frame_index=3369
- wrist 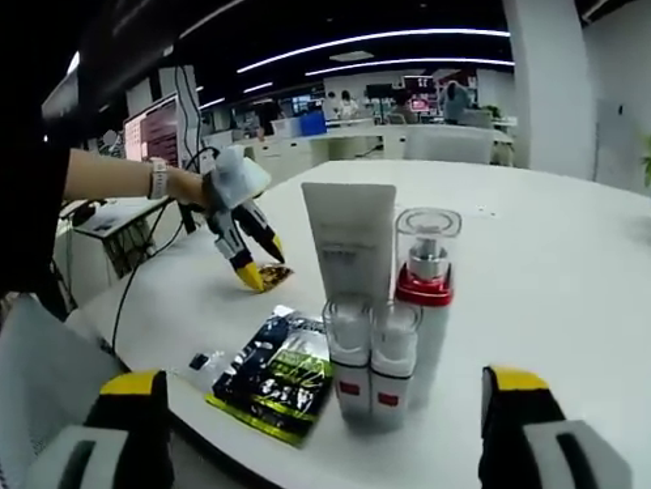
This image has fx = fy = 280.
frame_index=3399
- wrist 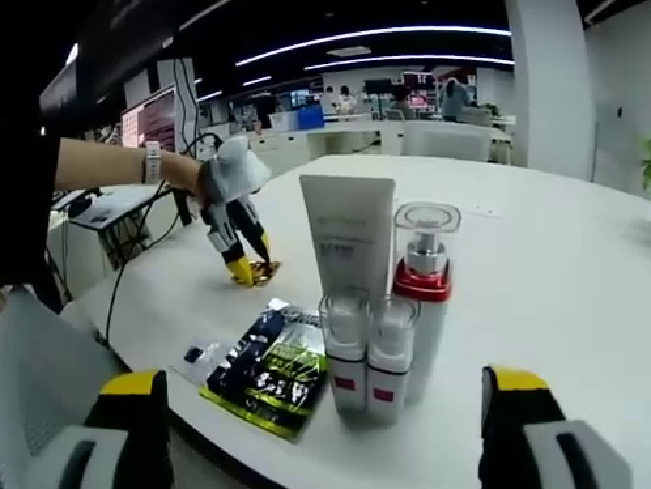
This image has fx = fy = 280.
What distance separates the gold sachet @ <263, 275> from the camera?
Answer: roughly 411 millimetres
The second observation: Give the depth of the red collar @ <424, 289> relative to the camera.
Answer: roughly 150 millimetres
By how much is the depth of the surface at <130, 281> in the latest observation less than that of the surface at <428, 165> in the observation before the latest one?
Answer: 554 millimetres
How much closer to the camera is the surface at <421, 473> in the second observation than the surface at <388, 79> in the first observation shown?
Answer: 4534 millimetres
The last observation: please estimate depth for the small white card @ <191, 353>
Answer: roughly 280 millimetres
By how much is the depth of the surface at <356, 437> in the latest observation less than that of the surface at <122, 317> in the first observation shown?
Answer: 189 millimetres
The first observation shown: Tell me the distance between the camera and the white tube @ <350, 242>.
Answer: roughly 166 millimetres
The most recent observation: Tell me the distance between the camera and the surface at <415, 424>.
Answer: roughly 184 millimetres
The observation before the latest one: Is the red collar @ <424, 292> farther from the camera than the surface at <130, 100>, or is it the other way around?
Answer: the surface at <130, 100>
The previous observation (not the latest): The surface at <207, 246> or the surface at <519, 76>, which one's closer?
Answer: the surface at <207, 246>
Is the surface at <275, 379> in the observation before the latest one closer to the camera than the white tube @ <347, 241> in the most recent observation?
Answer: no
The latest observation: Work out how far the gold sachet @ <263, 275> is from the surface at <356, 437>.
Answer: roughly 280 millimetres
